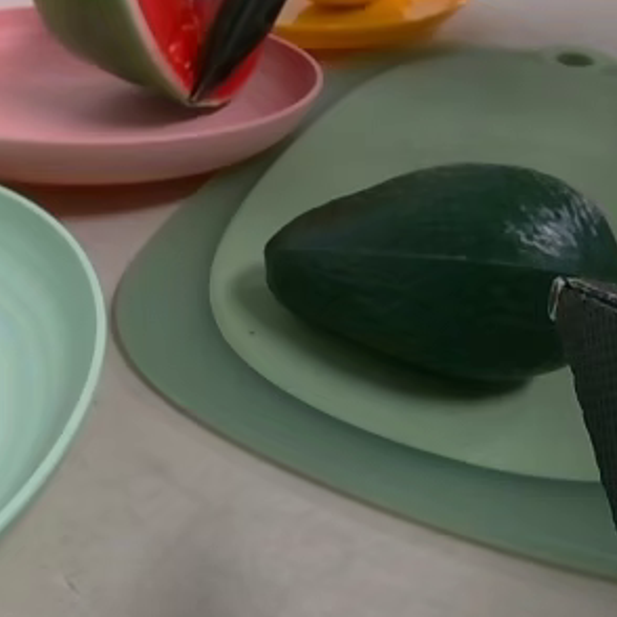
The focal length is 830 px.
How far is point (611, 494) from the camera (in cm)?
9.0
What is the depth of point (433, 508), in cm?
18.1
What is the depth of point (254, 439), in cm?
19.9
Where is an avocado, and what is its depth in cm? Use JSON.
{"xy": [433, 265], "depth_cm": 19.1}
